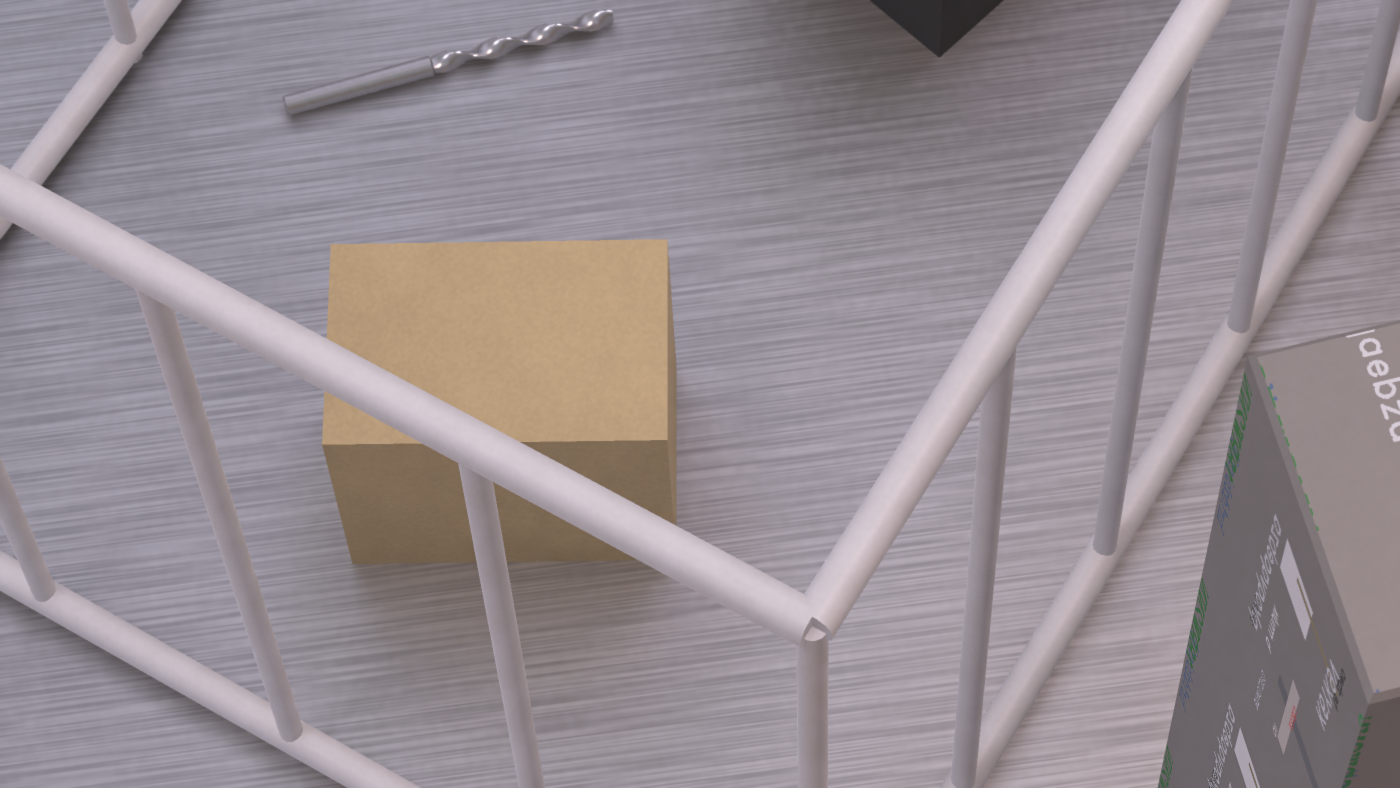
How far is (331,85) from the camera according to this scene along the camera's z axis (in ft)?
2.232

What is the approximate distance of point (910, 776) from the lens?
0.627 meters

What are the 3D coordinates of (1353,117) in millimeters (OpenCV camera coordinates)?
(108, -46, 669)

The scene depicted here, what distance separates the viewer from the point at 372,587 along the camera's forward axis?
25.33 inches

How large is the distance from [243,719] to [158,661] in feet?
0.055

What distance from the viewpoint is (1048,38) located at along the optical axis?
0.685 m

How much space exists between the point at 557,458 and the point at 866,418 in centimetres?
6.5

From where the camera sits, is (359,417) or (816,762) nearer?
(816,762)

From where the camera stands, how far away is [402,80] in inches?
26.84

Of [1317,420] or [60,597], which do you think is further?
[60,597]

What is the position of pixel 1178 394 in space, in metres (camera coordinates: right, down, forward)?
(0.077, 0.000, 0.650)

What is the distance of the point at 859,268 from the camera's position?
66.6 cm

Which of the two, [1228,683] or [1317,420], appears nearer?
[1317,420]

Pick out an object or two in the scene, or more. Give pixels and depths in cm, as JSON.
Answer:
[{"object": "block", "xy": [514, 368], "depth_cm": 61.1}]

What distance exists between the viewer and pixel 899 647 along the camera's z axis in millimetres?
636

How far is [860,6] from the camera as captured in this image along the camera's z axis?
2.259ft

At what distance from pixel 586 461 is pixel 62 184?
0.393 feet

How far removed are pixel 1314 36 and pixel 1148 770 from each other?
136 mm
